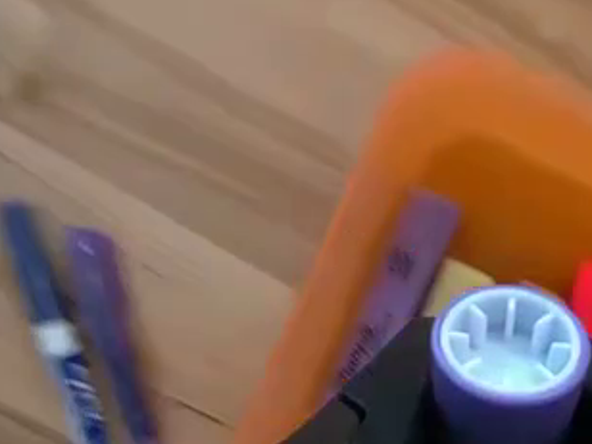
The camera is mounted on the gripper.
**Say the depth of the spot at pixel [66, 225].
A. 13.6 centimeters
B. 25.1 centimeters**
B

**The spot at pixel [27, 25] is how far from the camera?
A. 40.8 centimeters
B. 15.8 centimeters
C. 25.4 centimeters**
C

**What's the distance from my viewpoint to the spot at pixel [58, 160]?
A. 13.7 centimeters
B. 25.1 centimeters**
B

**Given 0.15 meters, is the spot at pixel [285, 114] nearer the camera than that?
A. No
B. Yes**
A

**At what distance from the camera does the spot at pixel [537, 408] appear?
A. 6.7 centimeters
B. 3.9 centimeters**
A

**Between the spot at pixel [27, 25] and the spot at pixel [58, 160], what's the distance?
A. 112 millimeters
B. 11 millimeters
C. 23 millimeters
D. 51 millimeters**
D

